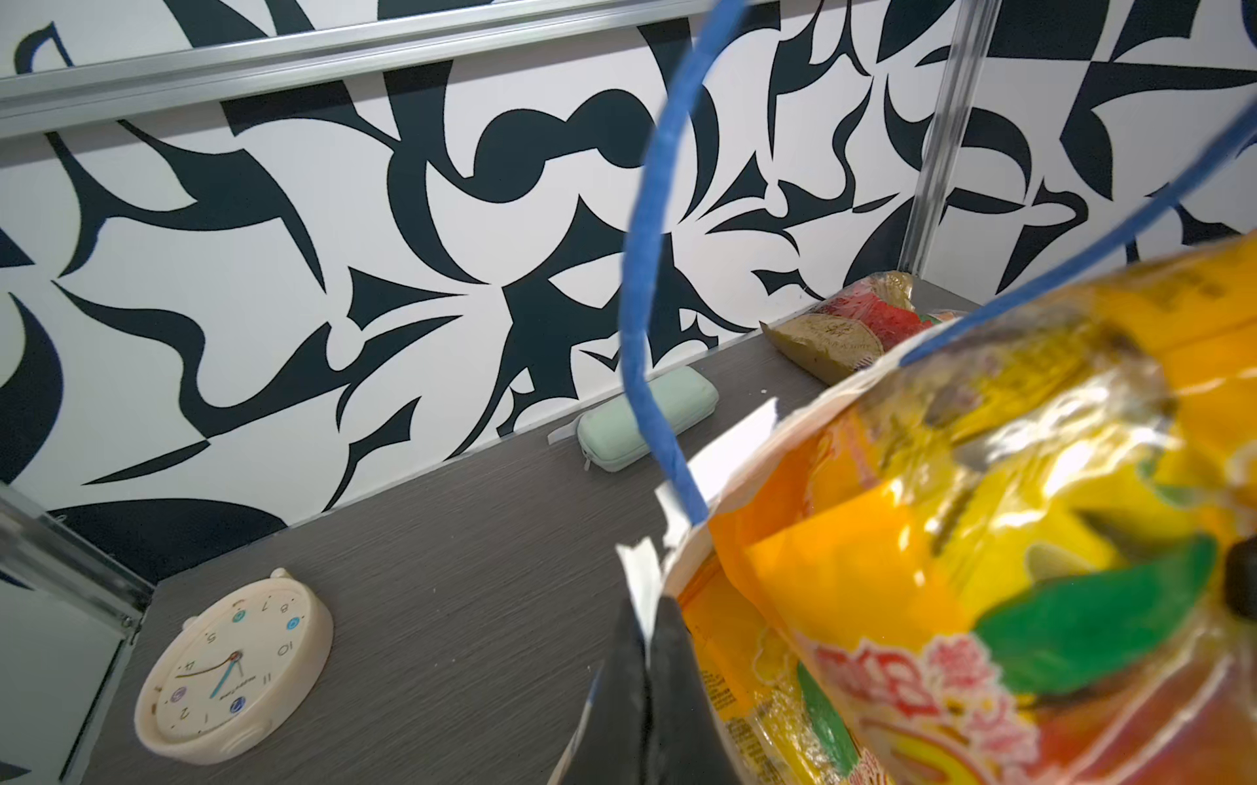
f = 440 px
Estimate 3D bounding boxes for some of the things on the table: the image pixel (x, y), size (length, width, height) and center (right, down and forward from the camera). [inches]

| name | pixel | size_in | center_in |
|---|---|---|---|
| white alarm clock | [236, 670] | [5.2, 4.7, 1.3] | [-13.0, 8.7, 15.8] |

